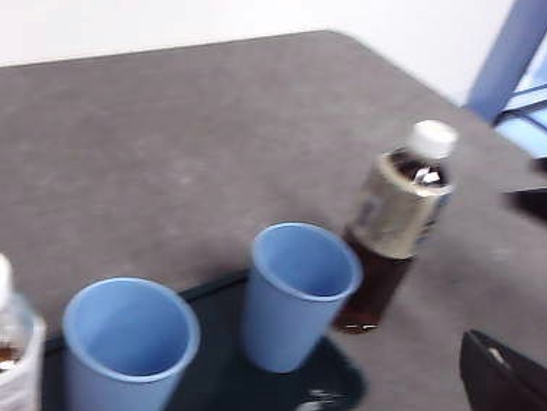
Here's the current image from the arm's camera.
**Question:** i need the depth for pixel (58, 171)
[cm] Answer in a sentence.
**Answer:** The distance from the camera to pixel (58, 171) is 69.4 centimetres.

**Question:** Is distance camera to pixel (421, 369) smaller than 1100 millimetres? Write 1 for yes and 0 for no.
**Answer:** 1

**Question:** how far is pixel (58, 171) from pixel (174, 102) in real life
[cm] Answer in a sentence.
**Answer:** Pixel (174, 102) and pixel (58, 171) are 23.0 centimetres apart.

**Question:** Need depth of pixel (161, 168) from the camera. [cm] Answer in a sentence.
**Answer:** In camera coordinates, pixel (161, 168) has a depth of 75.3 centimetres.

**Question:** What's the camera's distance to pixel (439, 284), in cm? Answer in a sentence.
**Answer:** Relative to the camera, pixel (439, 284) sits at a depth of 72.8 centimetres.

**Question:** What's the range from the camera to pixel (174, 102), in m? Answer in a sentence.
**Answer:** In this image, the depth of pixel (174, 102) is roughly 0.875 metres.

